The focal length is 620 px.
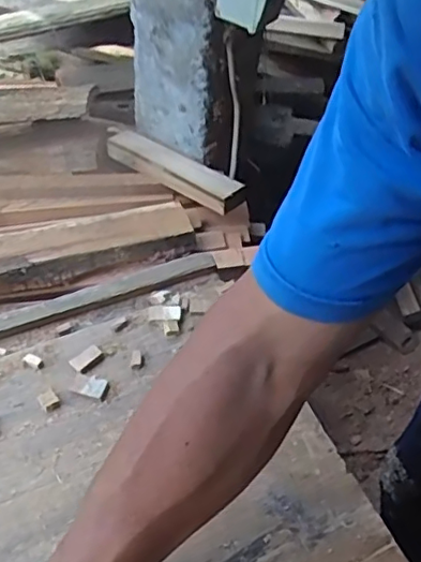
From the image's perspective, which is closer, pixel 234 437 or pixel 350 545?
pixel 234 437

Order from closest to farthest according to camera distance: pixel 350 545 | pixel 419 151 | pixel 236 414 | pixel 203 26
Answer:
pixel 419 151, pixel 236 414, pixel 350 545, pixel 203 26

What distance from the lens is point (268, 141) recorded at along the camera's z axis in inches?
48.39

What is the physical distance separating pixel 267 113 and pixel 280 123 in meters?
0.04

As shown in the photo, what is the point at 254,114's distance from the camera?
1.20m

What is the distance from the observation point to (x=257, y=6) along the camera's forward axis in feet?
2.70

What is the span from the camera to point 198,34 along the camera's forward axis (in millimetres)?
890

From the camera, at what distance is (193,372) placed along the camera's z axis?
35.4 cm

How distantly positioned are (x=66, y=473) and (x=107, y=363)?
115 mm

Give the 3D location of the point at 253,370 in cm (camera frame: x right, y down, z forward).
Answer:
(2.5, 5.1, 35.1)

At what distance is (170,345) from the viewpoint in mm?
610

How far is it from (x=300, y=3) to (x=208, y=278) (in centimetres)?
77.5

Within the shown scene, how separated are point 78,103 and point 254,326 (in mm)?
830

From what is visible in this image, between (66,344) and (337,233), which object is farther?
(66,344)

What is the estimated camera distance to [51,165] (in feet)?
3.56

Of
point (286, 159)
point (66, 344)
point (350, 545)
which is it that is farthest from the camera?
point (286, 159)

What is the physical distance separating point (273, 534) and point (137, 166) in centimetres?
71.9

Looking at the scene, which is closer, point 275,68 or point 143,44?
point 143,44

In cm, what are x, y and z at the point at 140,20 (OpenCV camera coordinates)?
(-10.5, -39.2, 96.0)

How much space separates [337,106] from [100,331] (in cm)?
38.6

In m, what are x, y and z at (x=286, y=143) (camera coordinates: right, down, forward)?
(0.153, -0.276, 1.253)

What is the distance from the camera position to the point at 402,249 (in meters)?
0.30

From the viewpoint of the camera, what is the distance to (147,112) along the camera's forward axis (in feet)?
3.53
